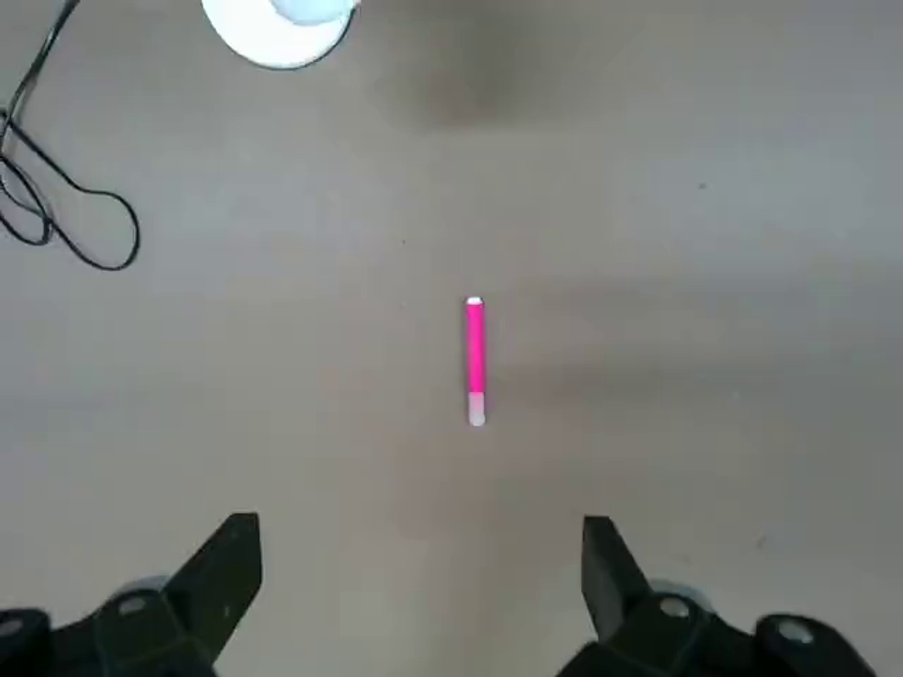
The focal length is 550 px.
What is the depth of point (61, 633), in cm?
9.8
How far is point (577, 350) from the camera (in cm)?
56.5
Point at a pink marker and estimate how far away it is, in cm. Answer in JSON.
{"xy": [474, 303], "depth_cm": 55.1}
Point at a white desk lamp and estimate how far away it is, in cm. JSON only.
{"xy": [277, 34], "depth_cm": 50.0}
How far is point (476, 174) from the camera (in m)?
0.534
